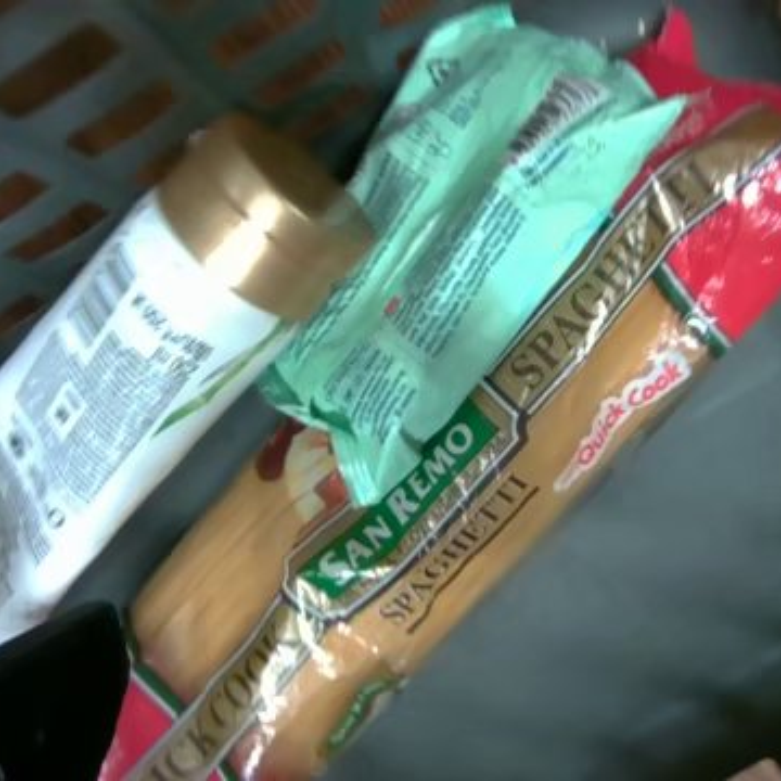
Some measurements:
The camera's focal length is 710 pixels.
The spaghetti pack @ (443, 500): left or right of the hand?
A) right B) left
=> B
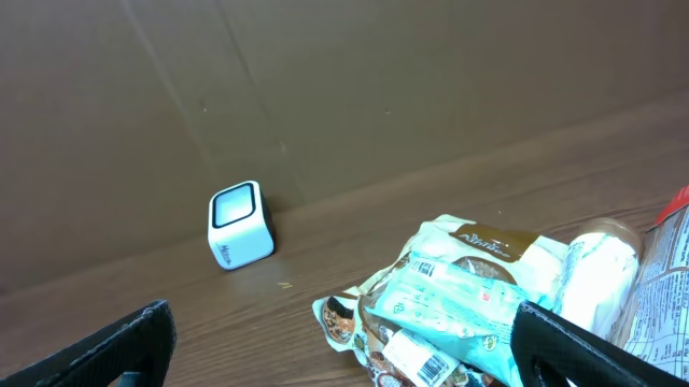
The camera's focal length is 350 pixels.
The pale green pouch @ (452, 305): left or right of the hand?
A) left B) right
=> B
